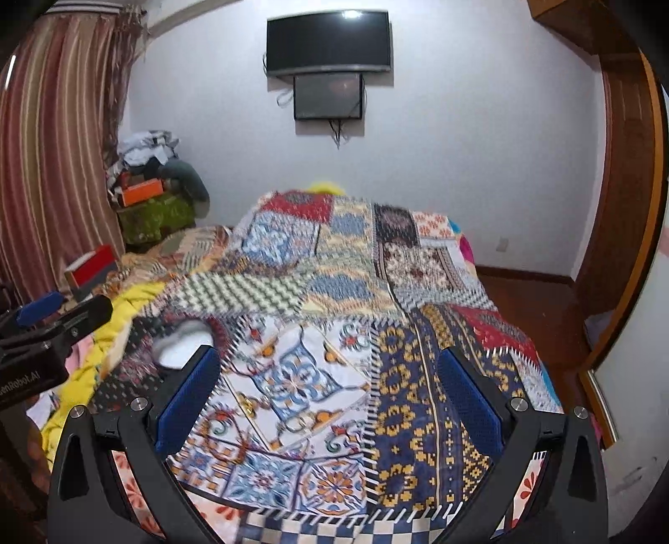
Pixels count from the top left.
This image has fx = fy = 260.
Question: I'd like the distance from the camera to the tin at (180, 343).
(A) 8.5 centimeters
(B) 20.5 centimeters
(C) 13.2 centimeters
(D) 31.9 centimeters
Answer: (D) 31.9 centimeters

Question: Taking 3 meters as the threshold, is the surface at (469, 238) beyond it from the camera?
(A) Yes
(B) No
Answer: (B) No

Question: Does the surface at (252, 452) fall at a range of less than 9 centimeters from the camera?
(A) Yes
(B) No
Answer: (B) No

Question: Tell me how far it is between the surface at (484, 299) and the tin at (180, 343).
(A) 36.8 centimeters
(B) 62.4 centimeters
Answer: (B) 62.4 centimeters

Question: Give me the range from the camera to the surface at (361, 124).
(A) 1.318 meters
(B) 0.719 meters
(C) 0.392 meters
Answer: (A) 1.318 meters

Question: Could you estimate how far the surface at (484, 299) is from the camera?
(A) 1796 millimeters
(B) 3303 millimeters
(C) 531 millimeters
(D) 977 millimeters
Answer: (C) 531 millimeters

